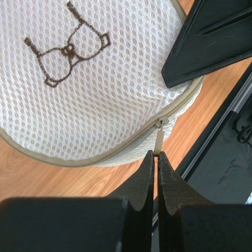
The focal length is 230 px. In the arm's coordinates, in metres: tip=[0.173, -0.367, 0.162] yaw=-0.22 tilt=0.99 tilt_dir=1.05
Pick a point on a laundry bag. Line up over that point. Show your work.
Laundry bag: pixel (72, 79)
Going straight down, the gripper lands at: (107, 148)
Gap right in the picture: about -0.051 m
Gap up in the picture: about 0.054 m
Picture right, in the arm's axes = (cos(yaw), sin(yaw)) = (cos(-0.22), sin(-0.22)) = (0.976, -0.218)
Picture up, in the arm's axes = (-sin(yaw), cos(yaw)) = (0.218, 0.976)
Move = gap right * picture right + gap up * picture up = -0.051 * (0.976, -0.218) + 0.054 * (0.218, 0.976) = (-0.038, 0.064) m
Goal = tip + move = (0.173, -0.367) + (-0.038, 0.064) = (0.135, -0.303) m
Distance to move = sqrt((-0.038)^2 + 0.064^2) = 0.074 m
Lined up before the move (within 0.02 m)? 0.074 >= 0.02, so no
